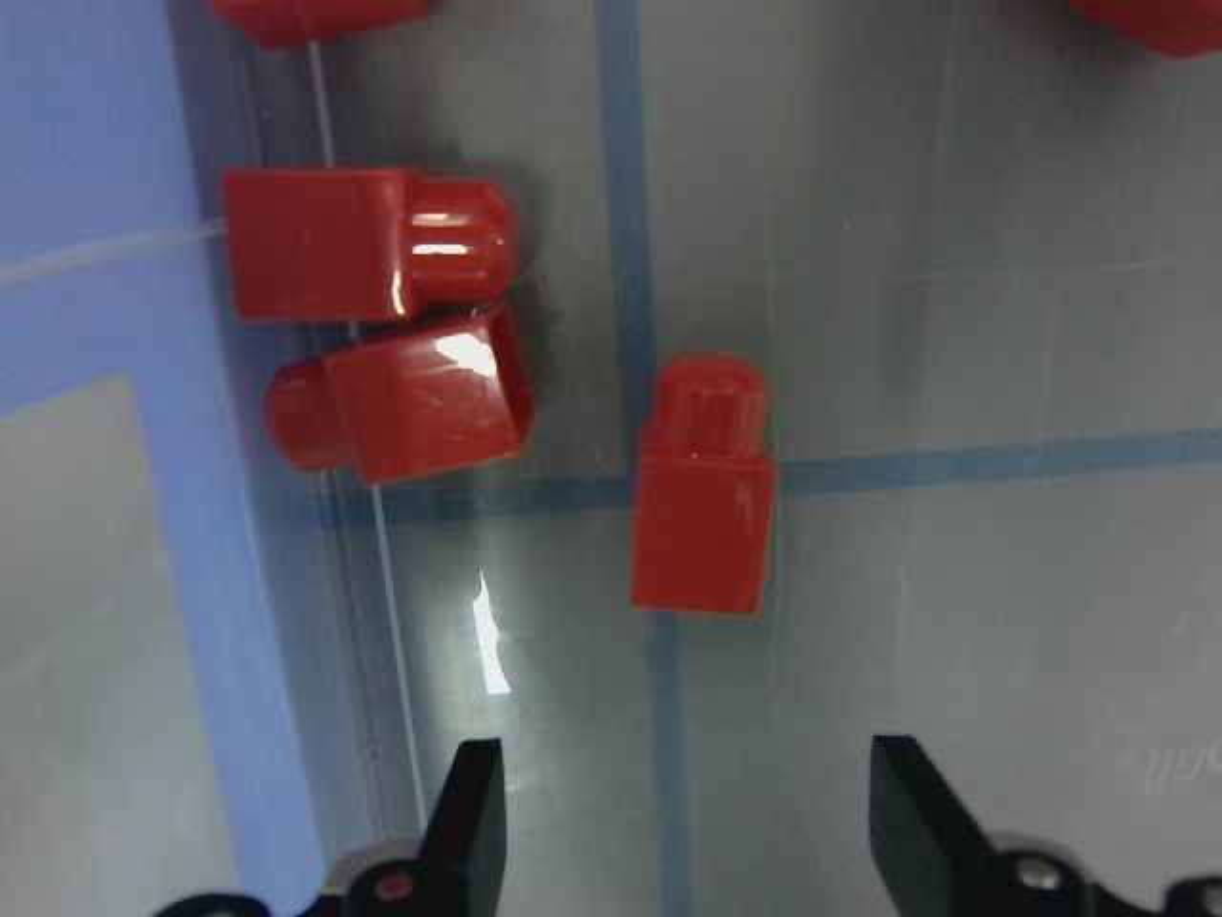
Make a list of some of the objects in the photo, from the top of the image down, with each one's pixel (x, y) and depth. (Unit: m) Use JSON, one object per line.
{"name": "red plastic block", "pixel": [323, 243], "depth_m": 0.181}
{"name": "red plastic block", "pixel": [445, 390], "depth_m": 0.190}
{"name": "red plastic block", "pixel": [707, 484], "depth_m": 0.196}

